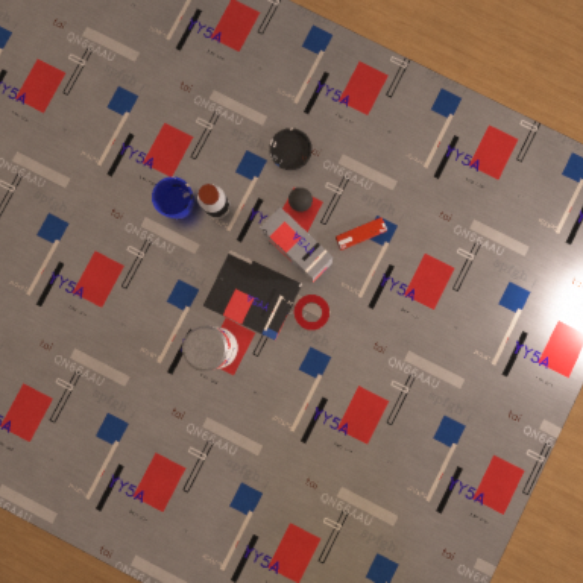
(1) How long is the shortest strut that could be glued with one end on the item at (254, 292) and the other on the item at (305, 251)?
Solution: 14 millimetres.
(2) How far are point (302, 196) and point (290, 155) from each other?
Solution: 88 millimetres.
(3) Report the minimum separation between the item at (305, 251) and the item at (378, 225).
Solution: 24 millimetres.
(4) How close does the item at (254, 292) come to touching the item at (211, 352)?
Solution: 18 millimetres.
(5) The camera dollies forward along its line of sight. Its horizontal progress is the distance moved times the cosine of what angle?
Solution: 85 degrees.
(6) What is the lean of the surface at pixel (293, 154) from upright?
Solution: 90 degrees.
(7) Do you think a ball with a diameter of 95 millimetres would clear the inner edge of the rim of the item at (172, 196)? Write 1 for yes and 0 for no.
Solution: 0
